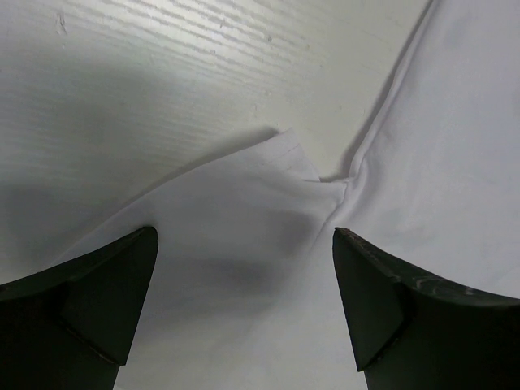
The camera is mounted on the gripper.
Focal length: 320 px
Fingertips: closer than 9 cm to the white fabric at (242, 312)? Yep
